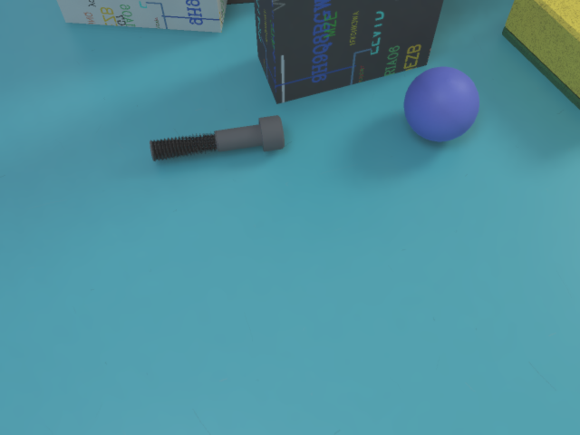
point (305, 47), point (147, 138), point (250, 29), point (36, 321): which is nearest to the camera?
point (36, 321)

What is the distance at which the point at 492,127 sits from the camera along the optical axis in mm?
376

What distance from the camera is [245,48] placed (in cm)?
40.4

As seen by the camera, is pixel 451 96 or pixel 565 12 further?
pixel 565 12

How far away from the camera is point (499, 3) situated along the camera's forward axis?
0.421m

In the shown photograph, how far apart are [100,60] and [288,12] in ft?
0.451

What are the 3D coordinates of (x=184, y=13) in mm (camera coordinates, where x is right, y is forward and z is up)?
(-63, 397, 122)

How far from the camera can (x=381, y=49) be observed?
0.370 meters

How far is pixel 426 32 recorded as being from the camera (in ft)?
1.213

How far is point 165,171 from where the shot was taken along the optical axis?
0.363 meters

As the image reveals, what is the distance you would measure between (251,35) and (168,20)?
51 millimetres

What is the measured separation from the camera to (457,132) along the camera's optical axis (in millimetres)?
350

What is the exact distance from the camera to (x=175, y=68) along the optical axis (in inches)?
15.64

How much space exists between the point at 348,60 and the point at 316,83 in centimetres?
2.3

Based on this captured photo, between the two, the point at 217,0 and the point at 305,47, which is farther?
the point at 217,0

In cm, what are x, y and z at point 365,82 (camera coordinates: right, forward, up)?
(4.5, 39.1, 7.9)

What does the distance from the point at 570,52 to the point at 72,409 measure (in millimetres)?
315
